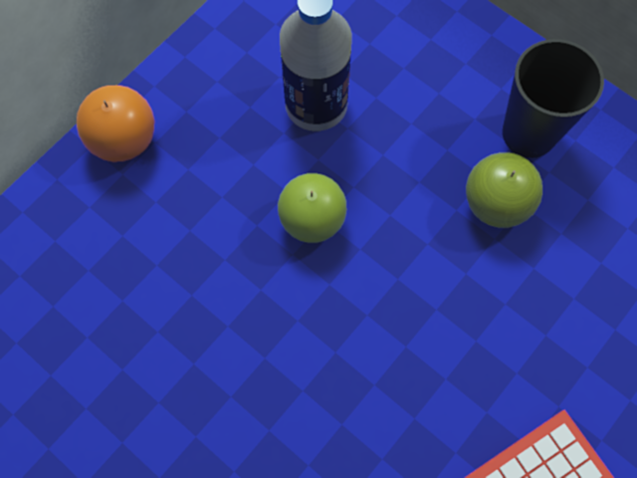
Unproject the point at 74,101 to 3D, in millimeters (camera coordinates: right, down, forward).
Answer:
(-404, -228, 1311)

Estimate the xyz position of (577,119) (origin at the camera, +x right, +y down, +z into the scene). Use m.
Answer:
(0.242, -0.112, 0.739)

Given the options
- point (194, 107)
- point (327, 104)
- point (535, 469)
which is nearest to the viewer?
point (535, 469)

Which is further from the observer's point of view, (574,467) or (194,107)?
(194,107)

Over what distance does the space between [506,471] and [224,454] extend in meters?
0.26

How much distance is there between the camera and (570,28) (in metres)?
1.24

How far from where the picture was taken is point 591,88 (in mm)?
752

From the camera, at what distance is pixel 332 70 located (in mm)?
737

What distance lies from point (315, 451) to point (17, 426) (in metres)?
0.28

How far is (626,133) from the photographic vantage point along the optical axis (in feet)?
2.76

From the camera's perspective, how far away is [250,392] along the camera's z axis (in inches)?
29.57

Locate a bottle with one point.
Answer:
[316, 65]

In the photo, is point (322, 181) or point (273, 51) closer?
point (322, 181)

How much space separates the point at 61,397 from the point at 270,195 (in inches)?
11.15

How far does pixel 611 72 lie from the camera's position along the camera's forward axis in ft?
4.12

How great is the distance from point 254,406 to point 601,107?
0.48 meters

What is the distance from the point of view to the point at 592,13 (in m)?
1.19

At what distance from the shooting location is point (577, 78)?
77.2 centimetres
